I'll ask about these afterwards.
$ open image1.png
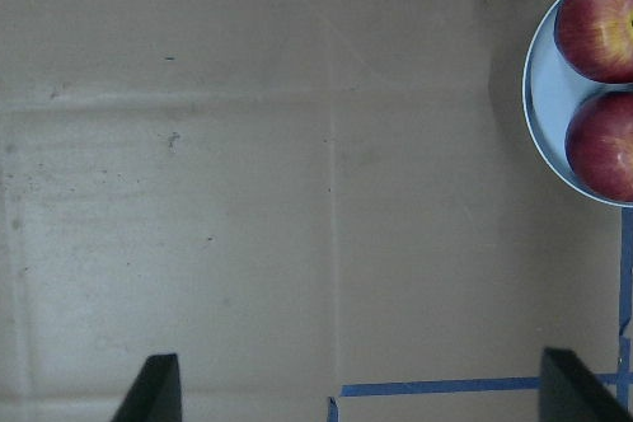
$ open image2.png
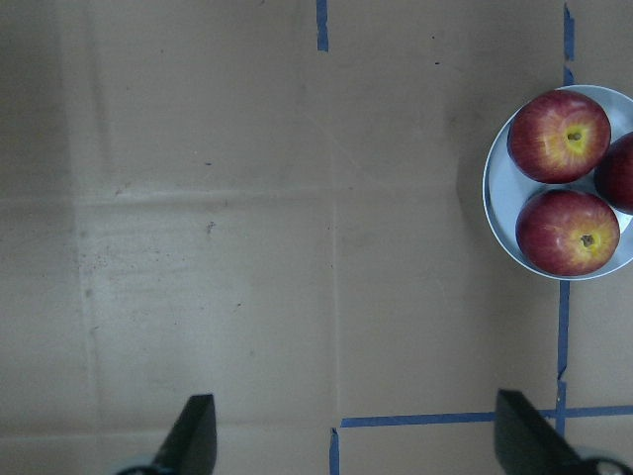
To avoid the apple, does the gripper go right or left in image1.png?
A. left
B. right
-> A. left
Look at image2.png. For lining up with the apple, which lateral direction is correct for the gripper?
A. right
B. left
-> A. right
